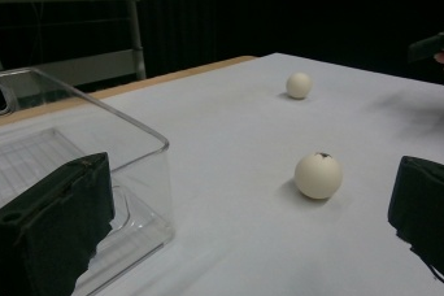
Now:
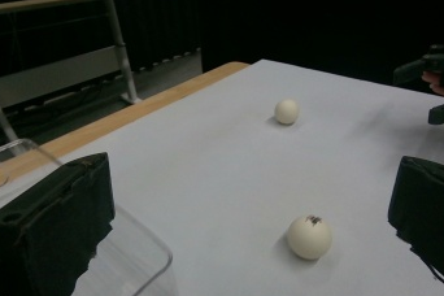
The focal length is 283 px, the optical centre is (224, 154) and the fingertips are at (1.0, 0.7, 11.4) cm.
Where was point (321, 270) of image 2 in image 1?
[329, 210]
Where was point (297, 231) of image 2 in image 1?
[306, 165]
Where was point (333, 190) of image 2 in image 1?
[343, 149]
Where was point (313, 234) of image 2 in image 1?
[323, 167]
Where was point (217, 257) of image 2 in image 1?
[218, 193]
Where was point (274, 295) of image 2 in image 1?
[277, 228]
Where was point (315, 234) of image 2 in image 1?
[325, 167]
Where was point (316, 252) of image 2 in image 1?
[325, 187]
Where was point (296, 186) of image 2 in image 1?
[305, 144]
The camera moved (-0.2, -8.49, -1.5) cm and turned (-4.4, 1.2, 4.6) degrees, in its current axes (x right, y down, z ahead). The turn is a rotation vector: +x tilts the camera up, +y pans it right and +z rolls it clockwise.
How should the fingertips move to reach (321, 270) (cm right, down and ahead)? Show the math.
Match in image 1: (329, 210)
Lens distortion: small
Without the rotation = (329, 210) rotated by (4.4, -1.2, -4.6) degrees = (324, 179)
Shift in y = 179 - 270 = -91 px
Pixels from centre = 179 - 154 = 25 px
Depth = (focal length · move down - pixels from centre · move ahead) / shift = (283 · (-8.49) - 25 · (-1.5)) / (-91) = (-2402.67 - (-37.5)) / (-91) = -2365.17 / (-91) = 26.0 cm
Right of the camera = (x - centre x) · depth / focal length = (321 - 224) · 26.0 / 283 = 8.9 cm
Down from the camera = (y - centre y) · depth / focal length = (270 - 154) · 26.0 / 283 = 10.7 cm
From the fingertips = (right, down, depth) - fingertips = (8.9, 10.7, 26.0) - (1.0, 0.7, 11.4) = (7.9, 10.0, 14.6) cm
Between the fingers? no
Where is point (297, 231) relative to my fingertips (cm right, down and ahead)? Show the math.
Match in image 1: (306, 165)
Lens distortion: small
Without the rotation = (306, 165) rotated by (4.4, -1.2, -4.6) degrees = (299, 137)
Shift in y = 137 - 231 = -94 px
Pixels from centre = 137 - 154 = -17 px
Depth = (focal length · move down - pixels from centre · move ahead) / shift = (283 · (-8.49) - (-17) · (-1.5)) / (-94) = (-2402.67 - 25.5) / (-94) = -2428.17 / (-94) = 25.8 cm
Right of the camera = (x - centre x) · depth / focal length = (297 - 224) · 25.8 / 283 = 6.7 cm
Down from the camera = (y - centre y) · depth / focal length = (231 - 154) · 25.8 / 283 = 7.0 cm
From the fingertips = (right, down, depth) - fingertips = (6.7, 7.0, 25.8) - (1.0, 0.7, 11.4) = (5.7, 6.3, 14.4) cm
Between the fingers? no
